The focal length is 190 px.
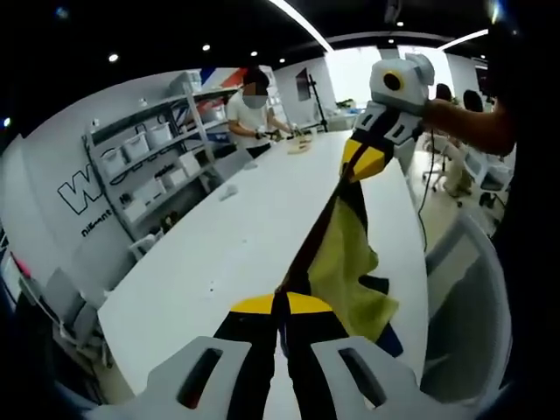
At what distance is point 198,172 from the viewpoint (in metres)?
2.268

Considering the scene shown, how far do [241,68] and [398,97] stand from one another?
5.025 meters

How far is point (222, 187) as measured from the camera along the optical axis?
126.8 cm

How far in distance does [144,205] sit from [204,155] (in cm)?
150.8

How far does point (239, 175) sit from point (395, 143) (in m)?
1.326

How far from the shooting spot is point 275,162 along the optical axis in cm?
142.5

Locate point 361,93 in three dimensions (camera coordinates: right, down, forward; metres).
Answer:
(2.186, -3.226, 4.111)

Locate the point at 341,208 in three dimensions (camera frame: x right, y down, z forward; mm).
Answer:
(62, 0, 190)

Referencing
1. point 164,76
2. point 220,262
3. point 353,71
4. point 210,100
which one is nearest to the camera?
point 220,262

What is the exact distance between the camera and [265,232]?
0.692 meters

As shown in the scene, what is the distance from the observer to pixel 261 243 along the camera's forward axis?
642 mm

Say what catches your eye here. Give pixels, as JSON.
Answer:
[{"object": "garment", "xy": [346, 262]}]

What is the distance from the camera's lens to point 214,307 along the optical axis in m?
0.446

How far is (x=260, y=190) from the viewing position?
1.034 m

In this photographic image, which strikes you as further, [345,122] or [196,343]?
[345,122]

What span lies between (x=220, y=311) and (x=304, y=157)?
1.168 meters

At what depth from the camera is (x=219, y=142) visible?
3314 millimetres

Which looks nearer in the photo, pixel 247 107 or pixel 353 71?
pixel 247 107
